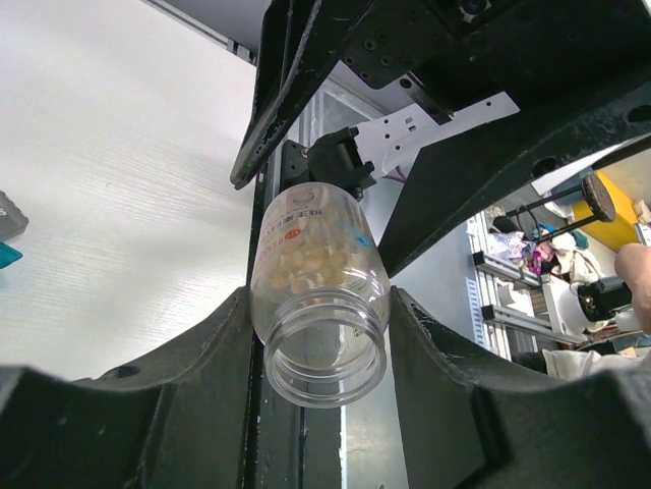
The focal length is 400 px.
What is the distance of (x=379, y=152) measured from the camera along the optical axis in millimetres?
466

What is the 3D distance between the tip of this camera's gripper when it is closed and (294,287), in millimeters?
30

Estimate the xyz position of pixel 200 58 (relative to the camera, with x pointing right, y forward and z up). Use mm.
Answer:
(-188, 579, 277)

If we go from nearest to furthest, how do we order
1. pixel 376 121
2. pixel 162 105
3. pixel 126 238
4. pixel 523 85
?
pixel 523 85 → pixel 126 238 → pixel 376 121 → pixel 162 105

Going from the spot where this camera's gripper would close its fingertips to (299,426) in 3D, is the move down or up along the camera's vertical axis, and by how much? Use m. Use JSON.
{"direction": "down", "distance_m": 0.197}

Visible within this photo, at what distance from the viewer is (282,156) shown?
23.89 inches

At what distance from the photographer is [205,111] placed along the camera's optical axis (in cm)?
55.1

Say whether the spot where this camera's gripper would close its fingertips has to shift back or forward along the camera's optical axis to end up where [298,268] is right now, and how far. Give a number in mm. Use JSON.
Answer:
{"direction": "back", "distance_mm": 24}

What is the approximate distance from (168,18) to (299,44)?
543mm

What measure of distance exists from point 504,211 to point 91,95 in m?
2.695

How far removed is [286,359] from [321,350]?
0.011 meters

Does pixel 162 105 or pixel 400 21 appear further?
pixel 162 105

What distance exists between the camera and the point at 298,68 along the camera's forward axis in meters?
0.131

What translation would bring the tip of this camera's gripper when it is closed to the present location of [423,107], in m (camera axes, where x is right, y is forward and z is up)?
(0.049, 0.047, 0.087)

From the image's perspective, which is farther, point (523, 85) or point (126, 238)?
point (126, 238)

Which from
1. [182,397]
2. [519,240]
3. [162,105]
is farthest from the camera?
[519,240]

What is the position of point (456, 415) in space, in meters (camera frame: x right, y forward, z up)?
(0.020, 0.062, -0.026)

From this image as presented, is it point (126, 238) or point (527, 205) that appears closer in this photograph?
point (126, 238)

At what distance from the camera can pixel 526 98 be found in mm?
153

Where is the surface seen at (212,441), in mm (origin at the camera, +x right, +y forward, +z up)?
(-23, 79, -39)

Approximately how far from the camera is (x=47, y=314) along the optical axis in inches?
14.08

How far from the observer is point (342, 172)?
47.7cm

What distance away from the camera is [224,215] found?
0.514 meters

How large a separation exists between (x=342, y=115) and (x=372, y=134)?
305mm

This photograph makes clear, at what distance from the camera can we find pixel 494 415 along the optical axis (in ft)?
0.161

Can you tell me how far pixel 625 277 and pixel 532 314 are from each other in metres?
0.219
